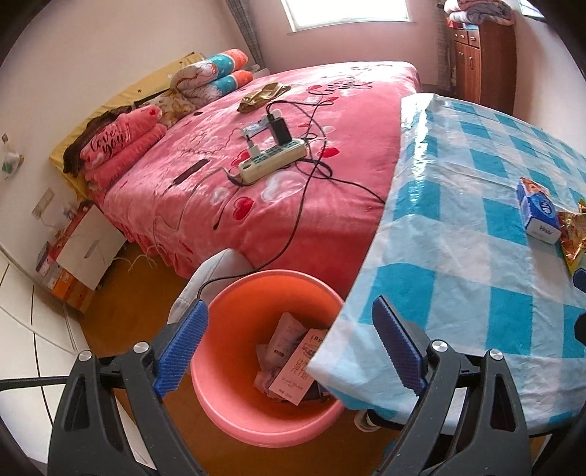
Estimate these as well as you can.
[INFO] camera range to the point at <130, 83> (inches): 51
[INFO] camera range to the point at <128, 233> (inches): 40
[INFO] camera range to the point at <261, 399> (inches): 13
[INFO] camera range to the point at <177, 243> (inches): 25
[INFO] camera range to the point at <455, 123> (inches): 11
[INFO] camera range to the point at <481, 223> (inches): 6
